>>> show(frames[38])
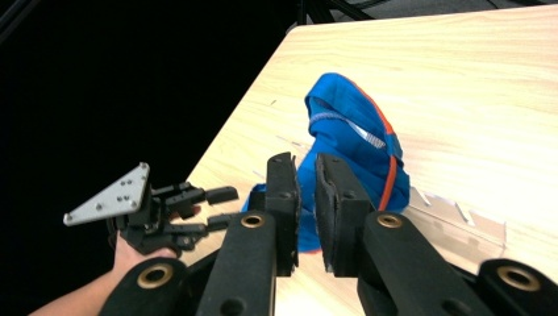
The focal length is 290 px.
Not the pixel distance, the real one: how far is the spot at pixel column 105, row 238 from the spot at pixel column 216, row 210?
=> The segment joining the spot at pixel column 105, row 238 and the spot at pixel column 216, row 210 has a length of 101.9 cm.
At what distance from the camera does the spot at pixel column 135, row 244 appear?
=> The z-distance from the camera to the spot at pixel column 135, row 244 is 31.8 cm.
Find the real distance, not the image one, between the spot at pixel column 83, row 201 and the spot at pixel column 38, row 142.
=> In the real scene, the spot at pixel column 83, row 201 and the spot at pixel column 38, row 142 are separated by 29.0 cm, point to point.
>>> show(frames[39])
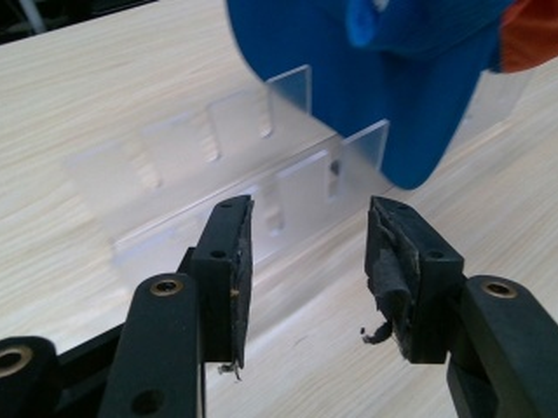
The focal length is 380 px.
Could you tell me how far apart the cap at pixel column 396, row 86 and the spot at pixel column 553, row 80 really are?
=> As the crow flies, the cap at pixel column 396, row 86 to the spot at pixel column 553, row 80 is 24.3 cm.
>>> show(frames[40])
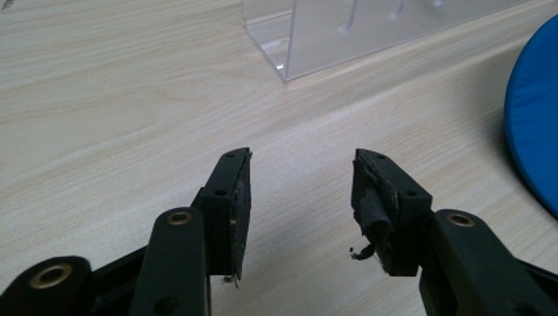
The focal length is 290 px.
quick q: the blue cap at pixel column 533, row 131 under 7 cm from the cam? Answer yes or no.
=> No.
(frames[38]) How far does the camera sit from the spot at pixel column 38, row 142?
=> Measured from the camera, the spot at pixel column 38, row 142 is 98.9 cm away.
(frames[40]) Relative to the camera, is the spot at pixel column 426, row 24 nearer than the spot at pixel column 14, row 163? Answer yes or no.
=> No.
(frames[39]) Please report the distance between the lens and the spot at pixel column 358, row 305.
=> The spot at pixel column 358, row 305 sits 19.8 cm from the camera.
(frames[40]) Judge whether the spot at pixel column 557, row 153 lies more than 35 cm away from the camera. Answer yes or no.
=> No.
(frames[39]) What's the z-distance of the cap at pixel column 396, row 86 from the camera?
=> The distance from the camera to the cap at pixel column 396, row 86 is 18.4 cm.
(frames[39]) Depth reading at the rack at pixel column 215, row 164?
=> The camera is separated from the rack at pixel column 215, row 164 by 22.7 cm.
